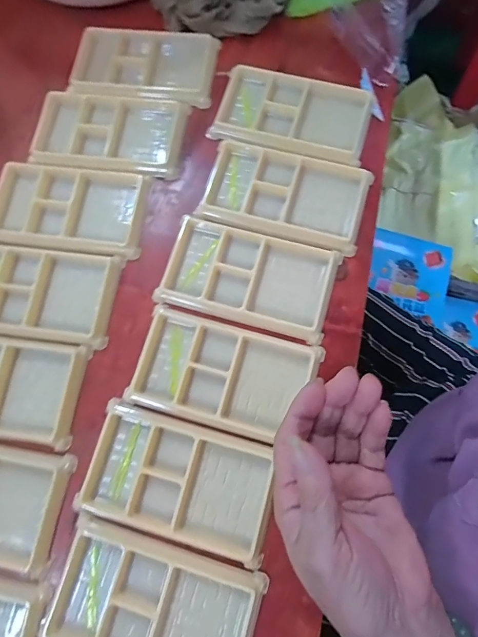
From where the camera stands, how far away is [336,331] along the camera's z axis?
30.4 centimetres

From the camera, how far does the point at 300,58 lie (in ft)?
1.318

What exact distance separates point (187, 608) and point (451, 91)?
5.505 ft

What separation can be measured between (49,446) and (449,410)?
1.171 ft

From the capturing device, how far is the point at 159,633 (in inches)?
9.73

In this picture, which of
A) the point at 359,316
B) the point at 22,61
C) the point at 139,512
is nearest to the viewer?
the point at 139,512

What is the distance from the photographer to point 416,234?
870 mm

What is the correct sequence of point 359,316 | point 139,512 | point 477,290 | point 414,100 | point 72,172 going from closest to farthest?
point 139,512
point 359,316
point 72,172
point 477,290
point 414,100

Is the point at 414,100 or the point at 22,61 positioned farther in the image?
the point at 414,100

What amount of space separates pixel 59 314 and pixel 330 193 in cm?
25.2

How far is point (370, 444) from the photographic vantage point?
235 mm

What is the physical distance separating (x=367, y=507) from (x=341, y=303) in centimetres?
14.9

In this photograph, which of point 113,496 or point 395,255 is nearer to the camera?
point 113,496

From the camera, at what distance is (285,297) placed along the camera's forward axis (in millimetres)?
312

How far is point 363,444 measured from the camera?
23.7 centimetres

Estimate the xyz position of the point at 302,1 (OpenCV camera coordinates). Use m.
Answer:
(0.065, -0.320, 0.386)

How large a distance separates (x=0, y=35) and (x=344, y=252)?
414 mm

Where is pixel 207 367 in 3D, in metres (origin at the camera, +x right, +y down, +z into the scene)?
(-0.024, 0.038, 0.291)

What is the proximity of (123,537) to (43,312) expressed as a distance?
183 millimetres

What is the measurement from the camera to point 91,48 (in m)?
0.380

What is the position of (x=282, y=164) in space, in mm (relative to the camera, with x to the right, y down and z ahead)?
(39, -138, 342)

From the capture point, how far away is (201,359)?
0.302 m
